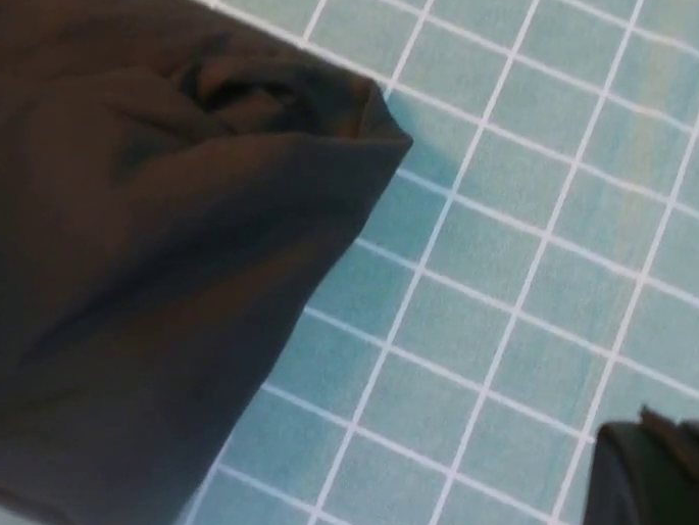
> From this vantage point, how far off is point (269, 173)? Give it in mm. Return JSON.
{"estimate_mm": 379}
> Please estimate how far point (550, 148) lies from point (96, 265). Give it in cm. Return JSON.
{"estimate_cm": 21.5}
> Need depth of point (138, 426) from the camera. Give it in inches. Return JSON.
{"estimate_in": 14.4}
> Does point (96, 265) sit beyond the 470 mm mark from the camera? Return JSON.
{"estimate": false}
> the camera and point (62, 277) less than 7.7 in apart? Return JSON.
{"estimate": false}
